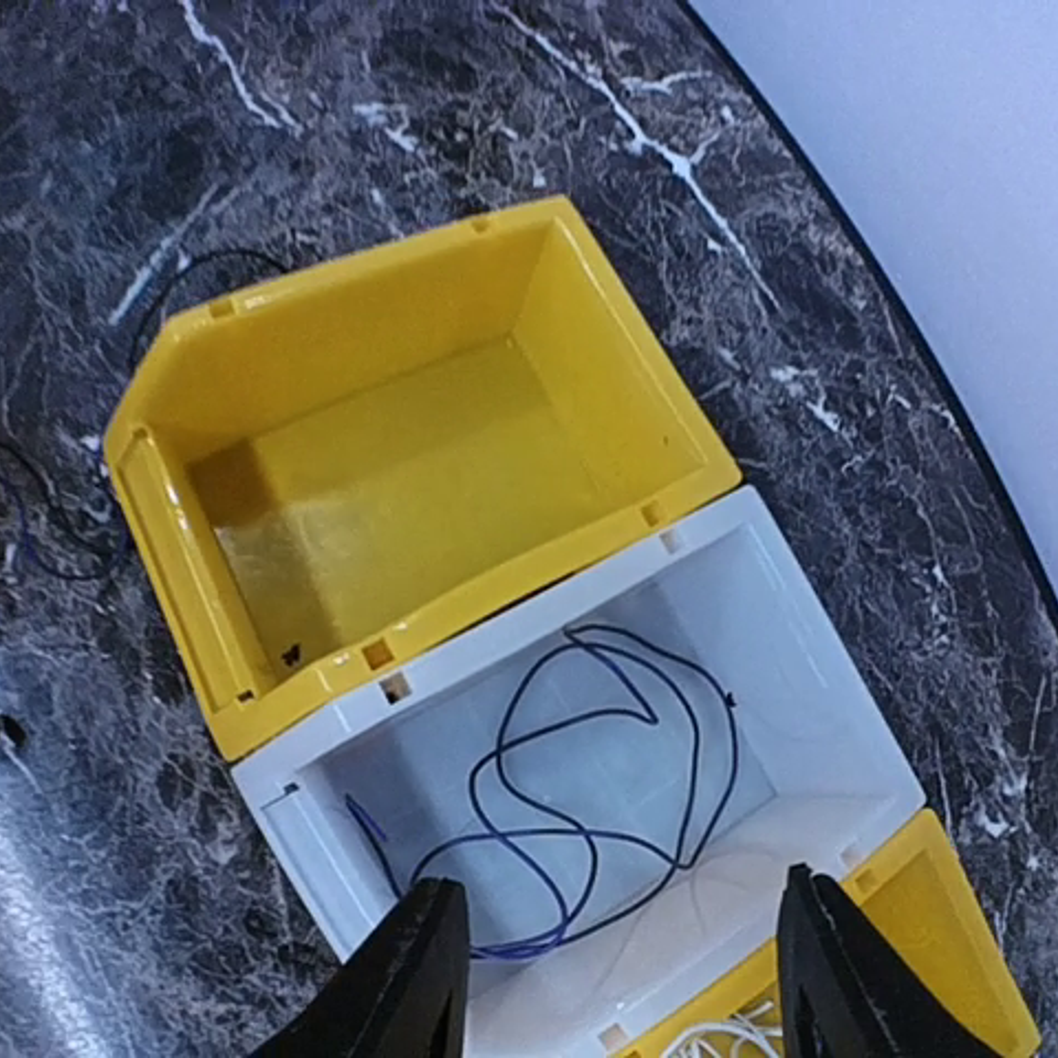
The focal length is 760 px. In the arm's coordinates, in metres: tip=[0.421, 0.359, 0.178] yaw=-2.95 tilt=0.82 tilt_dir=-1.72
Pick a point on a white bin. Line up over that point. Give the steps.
White bin: at (812, 668)
Where the gripper would land: (458, 823)
Error right in the image ≈ 0.101 m
Error up in the image ≈ 0.051 m
Image right, in the arm's axes = (cos(yaw), sin(yaw)) = (cos(-2.95), sin(-2.95)) = (-0.982, -0.190)
Image up, in the arm's axes = (-sin(yaw), cos(yaw)) = (0.190, -0.982)
Move = error right × image right + error up × image up = 0.101 × (-0.982, -0.190) + 0.051 × (0.190, -0.982) = (-0.089, -0.069) m
New position = tip + move = (0.421, 0.359) + (-0.089, -0.069) = (0.332, 0.290) m
Distance to move = √((-0.089)² + (-0.069)²) = 0.113 m
Lined up before the move (within 0.02 m)? 0.113 ≥ 0.02, so no
